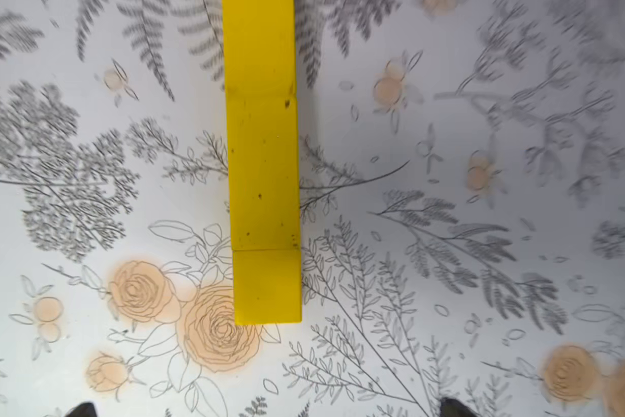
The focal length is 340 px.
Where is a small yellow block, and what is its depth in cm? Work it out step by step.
Location: (265, 270)
Endpoints: (234, 287), (301, 286)
Span in pixels = √((301 - 234)² + (287 - 286)²) = 67 px
Real span ≈ 2.9 cm
Depth = focal length · real span / span in pixels = 340 · 2.9 / 67 = 14.7 cm
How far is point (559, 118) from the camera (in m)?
0.165
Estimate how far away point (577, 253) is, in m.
0.169
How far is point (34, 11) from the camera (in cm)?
15.2
